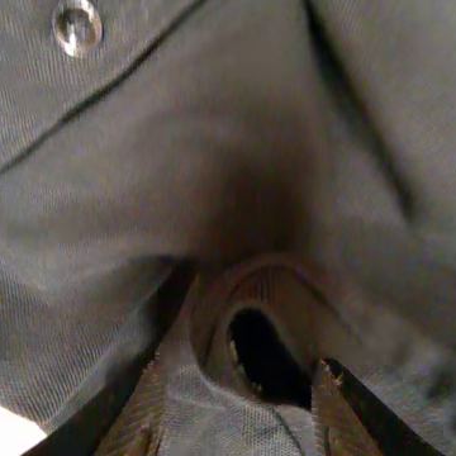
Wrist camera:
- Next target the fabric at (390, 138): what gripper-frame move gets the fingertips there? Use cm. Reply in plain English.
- For the jaws to reach the fabric at (390, 138), they need to travel 3.8 cm right, 4.7 cm up and 3.2 cm forward.
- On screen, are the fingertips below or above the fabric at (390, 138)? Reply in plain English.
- The fingertips appear below the fabric at (390, 138) in the photo.
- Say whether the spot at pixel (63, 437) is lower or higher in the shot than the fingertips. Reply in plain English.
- The spot at pixel (63, 437) is lower in the shot.
